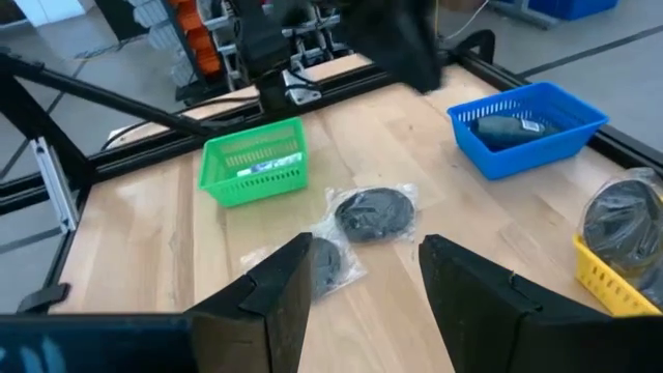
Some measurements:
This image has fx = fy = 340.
| camera proximity the spot at (334,89) vs the spot at (328,296) | the spot at (328,296) |
| more distant: the spot at (93,33) or the spot at (563,35) | the spot at (93,33) |
| closest to lens, the spot at (149,302) or the spot at (468,63) | the spot at (149,302) |
| the spot at (563,35) to the spot at (93,33) straight line | 519.0 cm |
